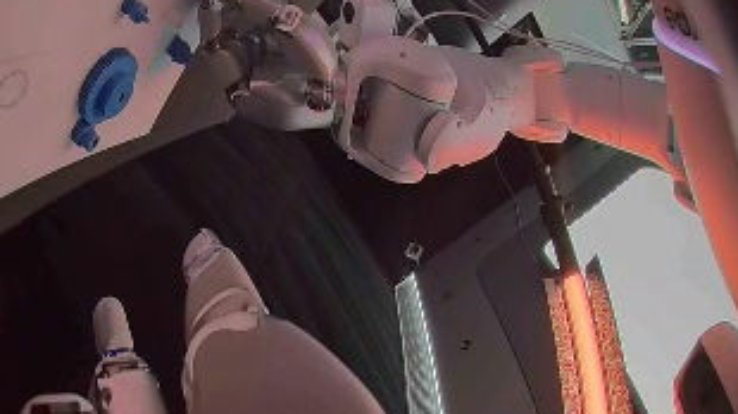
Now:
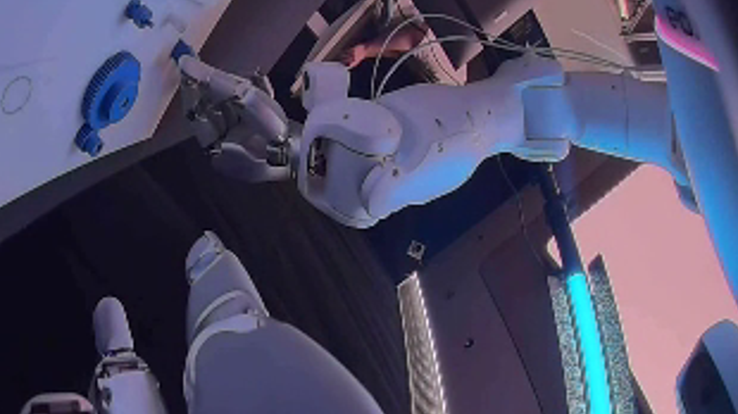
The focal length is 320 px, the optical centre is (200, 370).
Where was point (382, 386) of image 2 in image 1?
[379, 387]
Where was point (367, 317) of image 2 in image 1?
[364, 317]
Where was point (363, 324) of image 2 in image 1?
[360, 325]
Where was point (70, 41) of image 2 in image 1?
[66, 36]
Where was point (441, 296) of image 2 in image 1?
[439, 297]
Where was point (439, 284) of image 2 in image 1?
[436, 285]
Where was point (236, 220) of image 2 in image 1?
[233, 217]
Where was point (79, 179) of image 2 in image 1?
[76, 174]
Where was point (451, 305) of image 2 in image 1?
[448, 307]
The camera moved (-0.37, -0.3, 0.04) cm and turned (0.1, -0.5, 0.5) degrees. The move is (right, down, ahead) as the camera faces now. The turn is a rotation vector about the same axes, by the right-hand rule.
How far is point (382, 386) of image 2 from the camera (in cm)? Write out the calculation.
Same point in image 1: (379, 387)
Lens distortion: too large to triangulate
Depth ≈ 153.5 cm
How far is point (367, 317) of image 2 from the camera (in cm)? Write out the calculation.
Same point in image 1: (364, 317)
Lens distortion: too large to triangulate
Depth ≈ 176.8 cm
